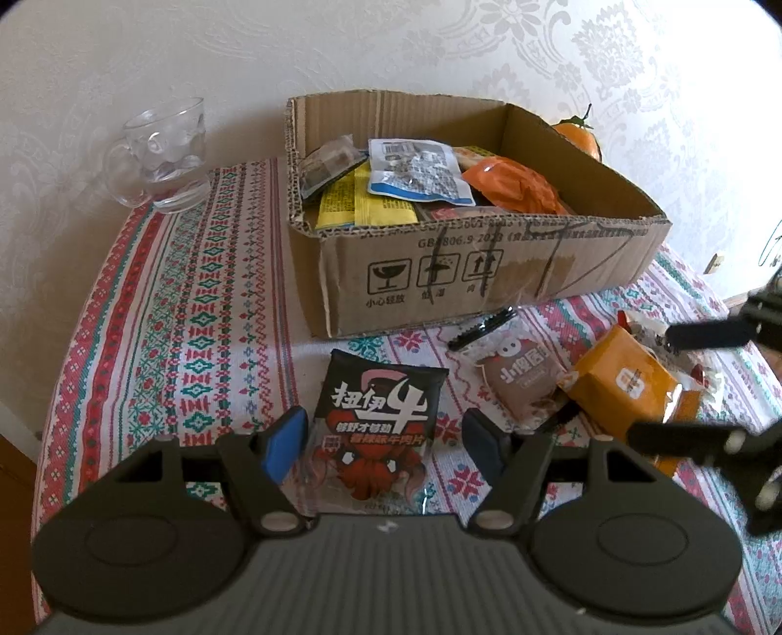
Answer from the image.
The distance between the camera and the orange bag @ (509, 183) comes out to 27 cm.
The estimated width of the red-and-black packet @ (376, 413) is 5 cm.
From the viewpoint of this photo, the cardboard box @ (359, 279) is 16 cm away.
